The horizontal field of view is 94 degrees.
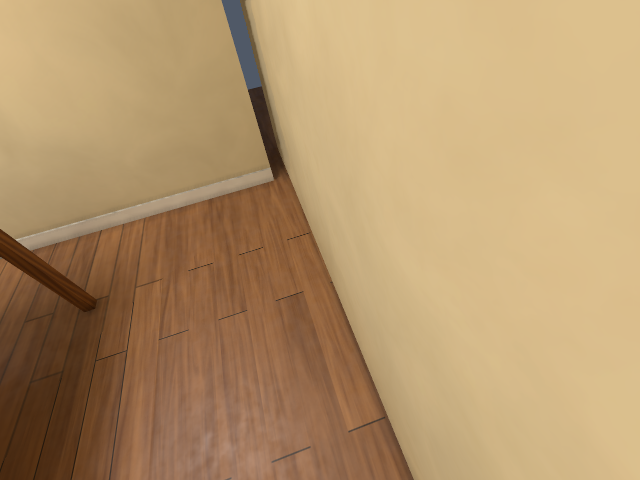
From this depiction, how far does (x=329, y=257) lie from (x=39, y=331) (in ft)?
4.56

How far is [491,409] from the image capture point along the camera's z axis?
301 mm

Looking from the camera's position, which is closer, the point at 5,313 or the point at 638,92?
the point at 638,92

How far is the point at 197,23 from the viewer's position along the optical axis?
1265 millimetres

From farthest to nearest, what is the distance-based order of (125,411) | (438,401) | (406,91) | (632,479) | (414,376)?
(125,411), (414,376), (438,401), (406,91), (632,479)

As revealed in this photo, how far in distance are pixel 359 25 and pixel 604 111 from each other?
0.28 m

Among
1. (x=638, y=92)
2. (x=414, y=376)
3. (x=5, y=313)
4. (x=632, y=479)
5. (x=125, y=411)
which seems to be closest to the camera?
(x=638, y=92)

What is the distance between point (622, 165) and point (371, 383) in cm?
108.0

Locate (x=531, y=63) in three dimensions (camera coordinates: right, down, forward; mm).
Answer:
(108, -90, 152)

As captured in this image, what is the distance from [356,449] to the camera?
0.94 meters

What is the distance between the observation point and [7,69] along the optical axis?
118.9 cm

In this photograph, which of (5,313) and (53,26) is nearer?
(53,26)

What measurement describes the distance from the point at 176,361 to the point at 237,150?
3.725 ft

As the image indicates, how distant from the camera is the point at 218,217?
1.74m

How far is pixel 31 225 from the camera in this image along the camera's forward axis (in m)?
1.66

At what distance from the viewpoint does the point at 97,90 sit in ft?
4.34

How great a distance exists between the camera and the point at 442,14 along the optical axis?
201 mm

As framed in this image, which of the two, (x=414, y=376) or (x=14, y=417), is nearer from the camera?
(x=414, y=376)

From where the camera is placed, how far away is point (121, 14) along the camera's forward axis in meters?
1.18

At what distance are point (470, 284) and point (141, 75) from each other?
1.62m

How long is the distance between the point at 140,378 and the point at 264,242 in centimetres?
78.3

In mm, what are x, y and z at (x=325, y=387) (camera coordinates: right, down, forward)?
(20, 530, 1069)

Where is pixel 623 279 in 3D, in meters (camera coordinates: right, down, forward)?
(0.144, 0.019, 0.141)
